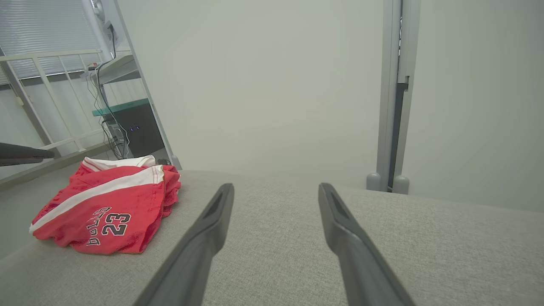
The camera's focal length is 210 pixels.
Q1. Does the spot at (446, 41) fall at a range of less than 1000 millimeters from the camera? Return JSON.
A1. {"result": true}

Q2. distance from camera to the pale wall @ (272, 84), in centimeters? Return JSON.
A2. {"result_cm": 64.8}

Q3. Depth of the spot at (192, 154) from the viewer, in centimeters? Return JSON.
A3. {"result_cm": 100.3}

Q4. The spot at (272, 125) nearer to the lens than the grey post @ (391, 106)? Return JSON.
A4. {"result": false}

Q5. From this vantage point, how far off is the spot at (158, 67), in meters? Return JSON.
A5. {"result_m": 0.857}

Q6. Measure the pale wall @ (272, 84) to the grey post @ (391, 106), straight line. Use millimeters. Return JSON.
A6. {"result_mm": 341}

